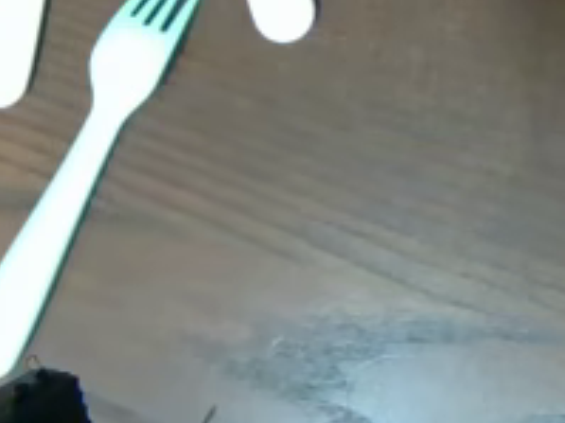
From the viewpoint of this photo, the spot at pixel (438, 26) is 31.9 cm away.
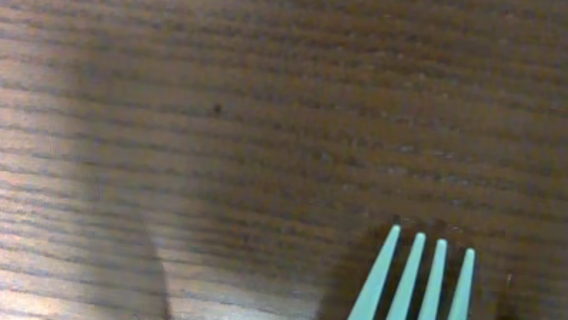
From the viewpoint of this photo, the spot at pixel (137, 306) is 10.2 cm away.
